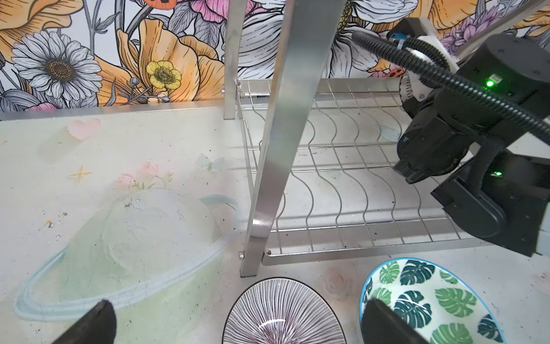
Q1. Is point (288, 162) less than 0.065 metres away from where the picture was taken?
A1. nope

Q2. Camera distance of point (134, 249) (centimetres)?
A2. Looks like 30.6 centimetres.

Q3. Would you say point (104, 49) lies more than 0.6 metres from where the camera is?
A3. nope

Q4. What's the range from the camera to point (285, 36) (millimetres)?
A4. It's roughly 102 millimetres from the lens.

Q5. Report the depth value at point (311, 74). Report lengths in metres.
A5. Approximately 0.115 metres.

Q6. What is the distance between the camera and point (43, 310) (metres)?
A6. Roughly 0.251 metres from the viewpoint.

